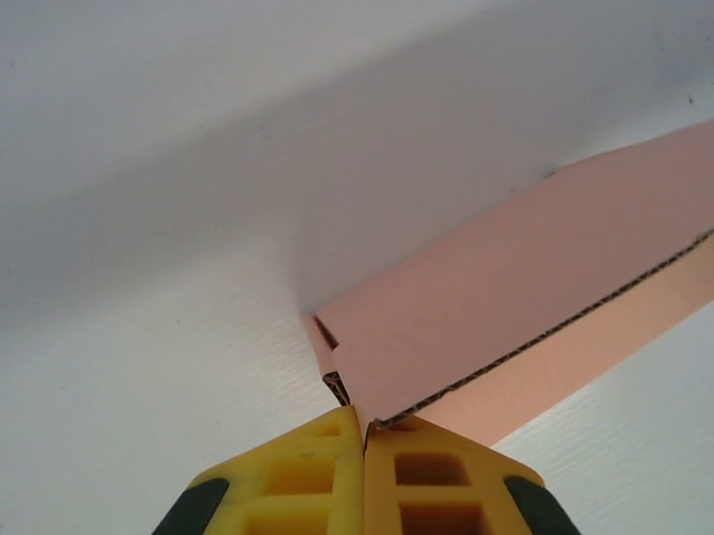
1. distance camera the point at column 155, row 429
7.8 in
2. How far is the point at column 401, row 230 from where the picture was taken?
8.5 in
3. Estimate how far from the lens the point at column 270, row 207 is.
8.1 in
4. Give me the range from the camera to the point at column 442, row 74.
8.6 in
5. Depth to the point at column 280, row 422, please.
8.0 in
